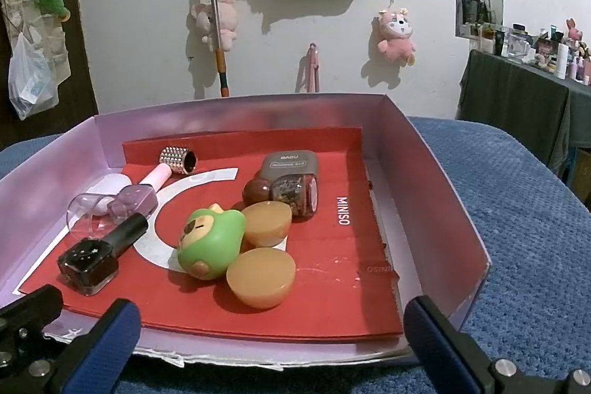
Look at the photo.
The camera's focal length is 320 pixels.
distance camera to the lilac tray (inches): 6.0
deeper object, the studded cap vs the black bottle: studded cap
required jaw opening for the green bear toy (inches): 1.4
